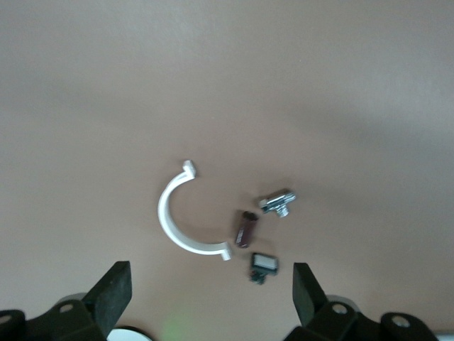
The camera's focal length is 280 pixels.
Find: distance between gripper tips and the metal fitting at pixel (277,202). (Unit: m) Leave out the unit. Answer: 0.316
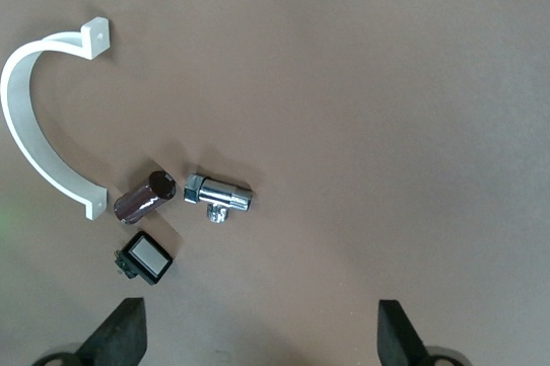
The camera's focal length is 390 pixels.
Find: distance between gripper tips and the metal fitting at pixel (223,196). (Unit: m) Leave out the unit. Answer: 0.190
